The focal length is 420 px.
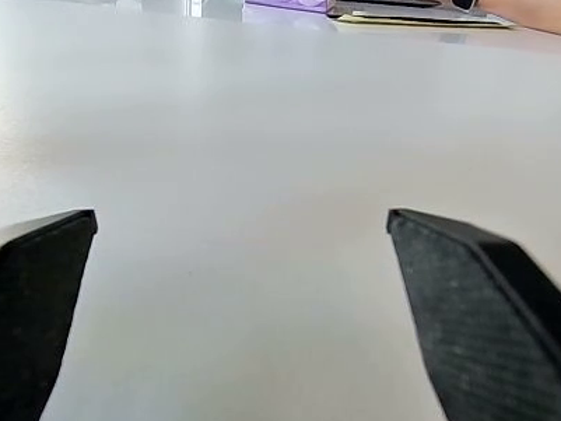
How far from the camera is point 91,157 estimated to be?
0.593ft

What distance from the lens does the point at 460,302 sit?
0.074 m

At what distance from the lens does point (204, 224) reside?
153 millimetres

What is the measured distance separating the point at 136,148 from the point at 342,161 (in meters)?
0.098

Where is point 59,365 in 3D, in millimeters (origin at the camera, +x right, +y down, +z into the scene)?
(-44, 31, 84)

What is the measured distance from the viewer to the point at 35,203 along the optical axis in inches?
5.88

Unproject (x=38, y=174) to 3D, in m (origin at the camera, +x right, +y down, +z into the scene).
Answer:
(-0.097, -0.015, 0.165)

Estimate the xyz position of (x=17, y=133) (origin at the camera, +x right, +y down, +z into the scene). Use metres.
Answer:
(-0.121, -0.035, 0.189)

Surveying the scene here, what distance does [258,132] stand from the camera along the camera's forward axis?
0.224m

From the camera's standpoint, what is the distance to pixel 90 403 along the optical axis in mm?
83

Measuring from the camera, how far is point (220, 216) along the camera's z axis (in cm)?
15.8

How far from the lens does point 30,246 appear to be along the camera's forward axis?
73 millimetres

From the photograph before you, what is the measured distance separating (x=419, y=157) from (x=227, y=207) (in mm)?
112

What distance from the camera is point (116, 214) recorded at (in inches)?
5.93

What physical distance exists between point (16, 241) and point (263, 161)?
13.6 cm
